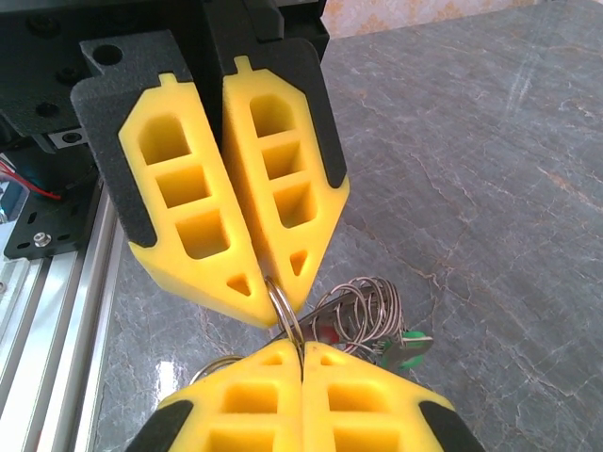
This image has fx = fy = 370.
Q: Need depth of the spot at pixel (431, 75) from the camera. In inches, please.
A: approximately 18.6 inches
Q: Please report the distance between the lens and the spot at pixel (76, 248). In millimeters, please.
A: approximately 323 millimeters
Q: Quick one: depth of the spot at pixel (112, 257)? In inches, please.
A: approximately 12.4 inches
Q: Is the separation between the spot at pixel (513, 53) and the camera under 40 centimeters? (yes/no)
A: no
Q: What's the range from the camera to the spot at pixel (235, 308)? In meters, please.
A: approximately 0.088 meters
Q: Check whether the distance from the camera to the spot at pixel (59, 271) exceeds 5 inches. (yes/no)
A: yes
